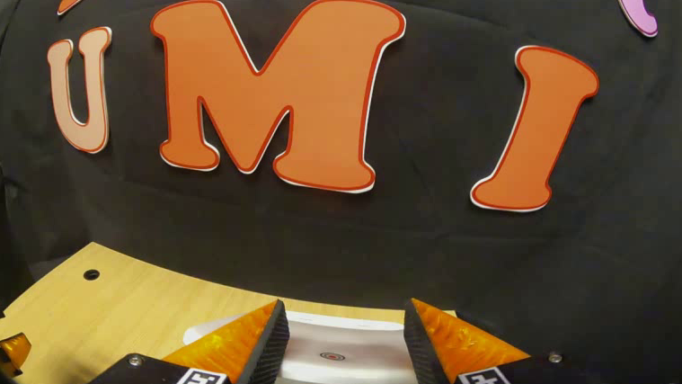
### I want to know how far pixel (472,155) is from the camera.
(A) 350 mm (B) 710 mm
A

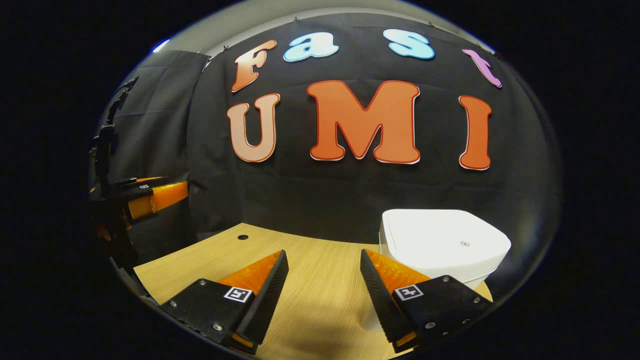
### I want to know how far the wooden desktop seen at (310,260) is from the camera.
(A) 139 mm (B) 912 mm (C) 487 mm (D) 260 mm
C

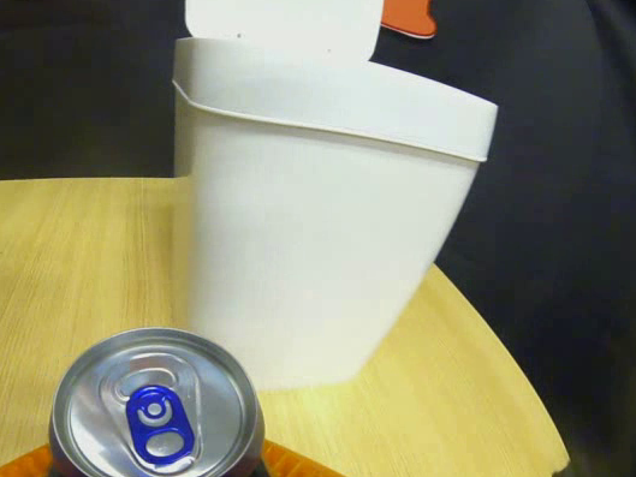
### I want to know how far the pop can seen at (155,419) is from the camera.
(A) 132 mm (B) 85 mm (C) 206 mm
B

